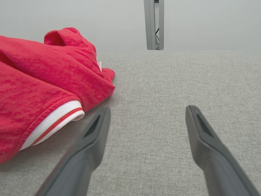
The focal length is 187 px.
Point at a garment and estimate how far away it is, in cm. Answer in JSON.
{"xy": [6, 95], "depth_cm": 15.2}
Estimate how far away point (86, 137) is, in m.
0.083
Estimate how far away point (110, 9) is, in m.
0.660
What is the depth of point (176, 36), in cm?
69.8
